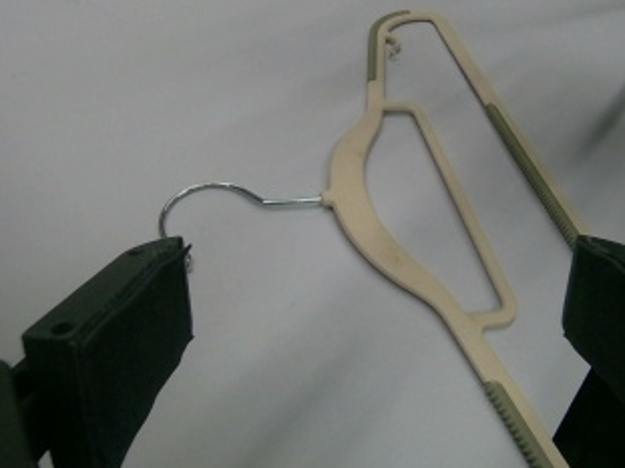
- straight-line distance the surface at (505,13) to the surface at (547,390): 341 mm
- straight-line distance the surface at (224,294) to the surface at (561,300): 152 mm
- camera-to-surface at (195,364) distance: 166 mm
